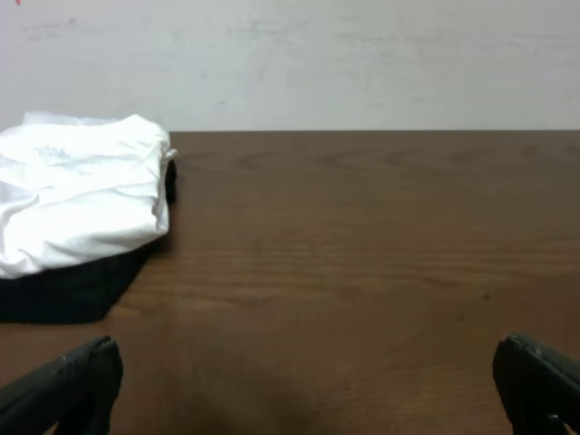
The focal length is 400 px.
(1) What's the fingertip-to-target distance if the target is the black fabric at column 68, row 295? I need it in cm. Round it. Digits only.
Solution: 27
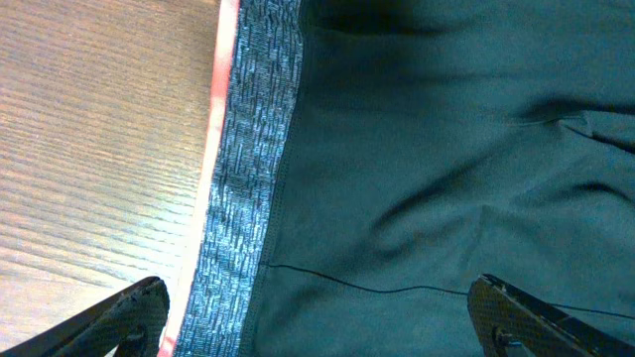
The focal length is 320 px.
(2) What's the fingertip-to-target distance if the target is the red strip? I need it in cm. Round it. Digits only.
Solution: 15
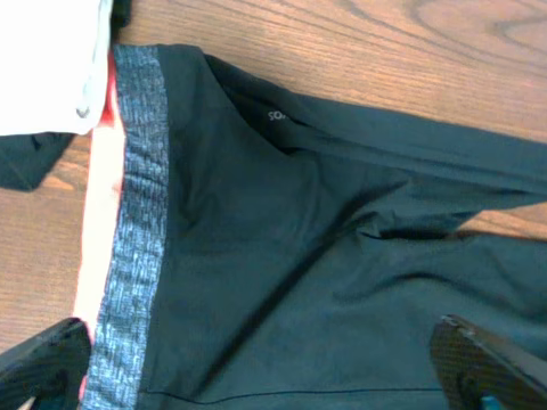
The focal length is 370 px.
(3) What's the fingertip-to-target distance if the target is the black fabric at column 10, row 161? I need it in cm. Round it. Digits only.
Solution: 27
